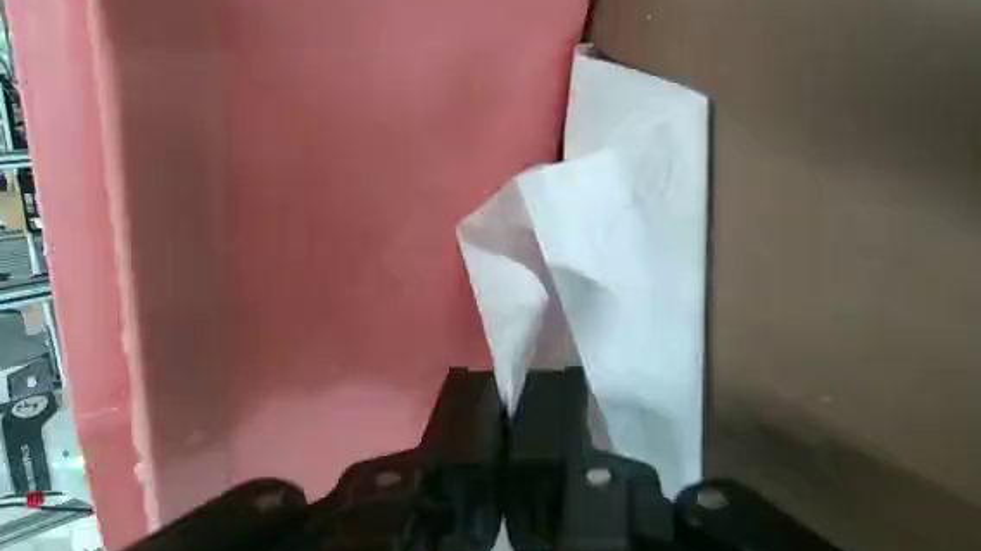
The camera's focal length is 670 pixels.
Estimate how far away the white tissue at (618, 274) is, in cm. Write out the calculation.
Actual size ≈ 5.5 cm
Opposite edges: (469, 271), (706, 276)
Size in the image = √((706 - 469)² + (276 - 271)²) = 237 px
Distance = focal length · actual size / size in the image = 670 · 5.5 / 237 = 15.5 cm
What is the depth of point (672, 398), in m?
0.157
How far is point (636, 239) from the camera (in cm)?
15.7
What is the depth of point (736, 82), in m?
0.134
